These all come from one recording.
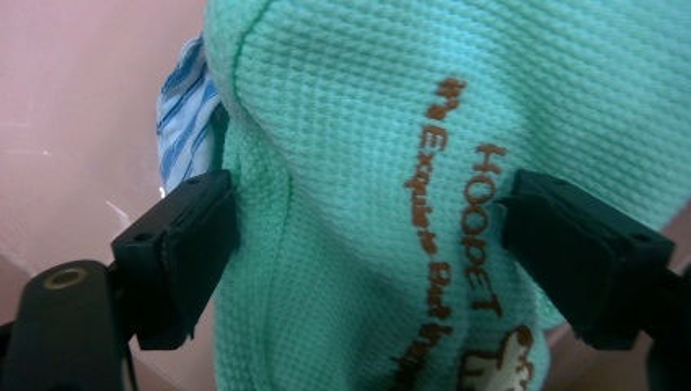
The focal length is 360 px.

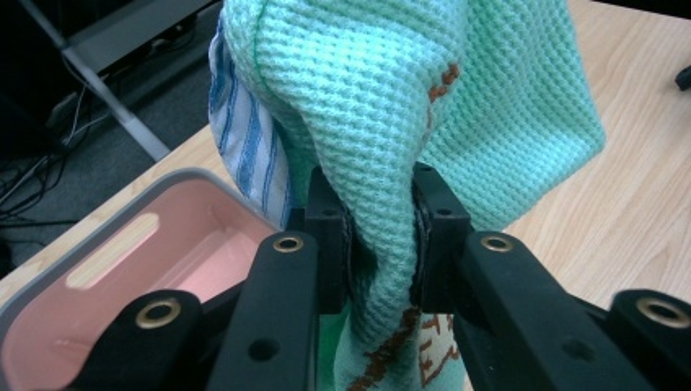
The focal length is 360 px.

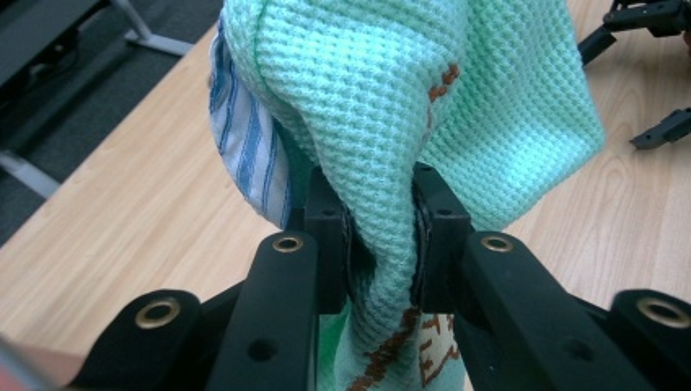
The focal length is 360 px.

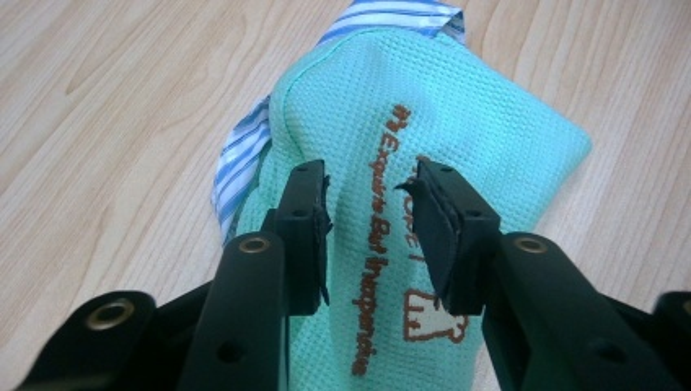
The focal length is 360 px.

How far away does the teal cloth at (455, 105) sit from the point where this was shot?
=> 5.6in
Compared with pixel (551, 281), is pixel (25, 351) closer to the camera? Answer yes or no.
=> No
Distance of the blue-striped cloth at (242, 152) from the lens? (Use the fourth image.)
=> 5.9in
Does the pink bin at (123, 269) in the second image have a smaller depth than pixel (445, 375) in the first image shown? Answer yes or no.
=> No
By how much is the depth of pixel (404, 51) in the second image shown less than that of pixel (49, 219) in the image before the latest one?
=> 11.0in
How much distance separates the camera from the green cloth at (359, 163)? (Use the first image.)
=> 3.4in
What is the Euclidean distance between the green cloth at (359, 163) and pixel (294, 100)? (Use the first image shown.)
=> 0.8in
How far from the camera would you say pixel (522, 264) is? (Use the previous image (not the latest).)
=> 2.7in
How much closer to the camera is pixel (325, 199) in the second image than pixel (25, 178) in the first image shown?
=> 1.3in
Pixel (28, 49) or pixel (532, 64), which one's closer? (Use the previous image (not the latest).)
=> Pixel (532, 64)
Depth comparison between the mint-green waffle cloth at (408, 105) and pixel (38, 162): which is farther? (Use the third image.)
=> Pixel (38, 162)
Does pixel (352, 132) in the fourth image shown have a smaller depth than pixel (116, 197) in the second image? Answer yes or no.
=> Yes
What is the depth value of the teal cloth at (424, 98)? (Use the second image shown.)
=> 3.2in
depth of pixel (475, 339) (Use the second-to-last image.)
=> 2.8in
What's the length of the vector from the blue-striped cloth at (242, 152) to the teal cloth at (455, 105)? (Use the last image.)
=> 3.6in
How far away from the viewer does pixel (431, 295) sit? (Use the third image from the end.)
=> 3.3in
